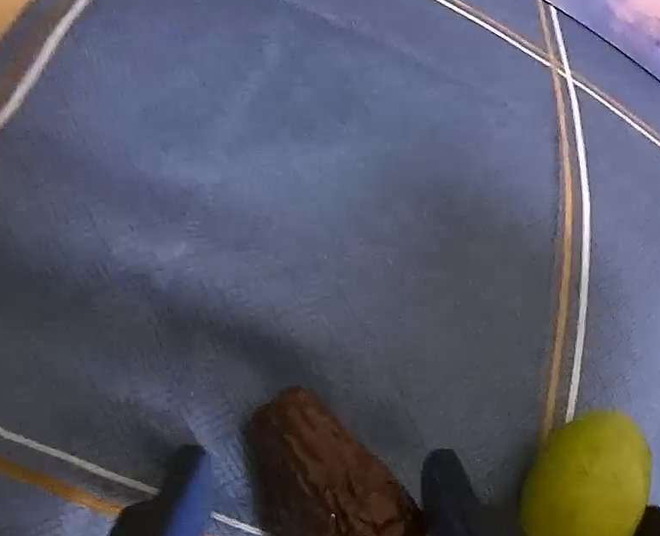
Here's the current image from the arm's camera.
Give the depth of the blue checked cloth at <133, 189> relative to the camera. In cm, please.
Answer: Approximately 13.3 cm.
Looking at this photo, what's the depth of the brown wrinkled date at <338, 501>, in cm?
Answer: Maybe 10.2 cm.
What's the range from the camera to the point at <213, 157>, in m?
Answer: Looks like 0.145 m.
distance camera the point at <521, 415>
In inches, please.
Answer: About 5.9 in.
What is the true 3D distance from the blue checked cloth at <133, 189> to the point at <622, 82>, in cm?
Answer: Just about 26.2 cm.
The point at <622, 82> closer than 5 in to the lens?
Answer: no
